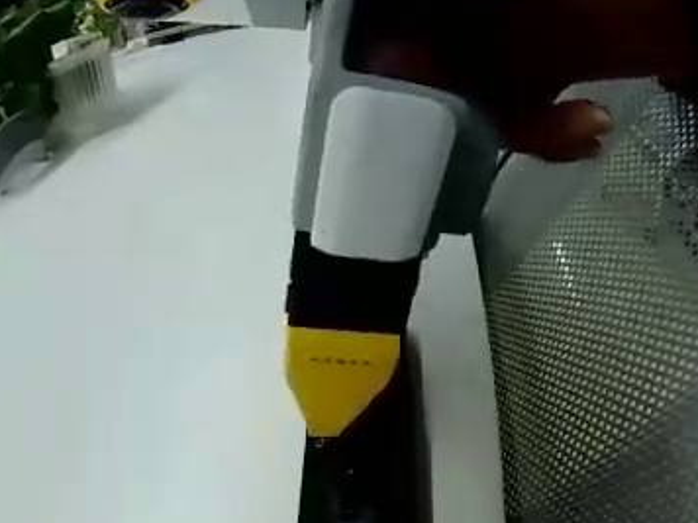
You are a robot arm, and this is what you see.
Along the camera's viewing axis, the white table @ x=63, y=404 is 15.3 cm out.
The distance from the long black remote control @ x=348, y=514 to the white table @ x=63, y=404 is 14.5 cm.
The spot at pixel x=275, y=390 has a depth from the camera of 15.8 cm.
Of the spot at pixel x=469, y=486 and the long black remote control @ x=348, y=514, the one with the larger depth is the spot at pixel x=469, y=486.
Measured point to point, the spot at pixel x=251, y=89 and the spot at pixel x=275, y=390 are 46.3 cm apart.
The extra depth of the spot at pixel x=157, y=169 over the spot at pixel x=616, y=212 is 18.7 cm.
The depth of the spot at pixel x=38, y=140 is 38.2 cm.
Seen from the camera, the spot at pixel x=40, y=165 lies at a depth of 41.0 cm.
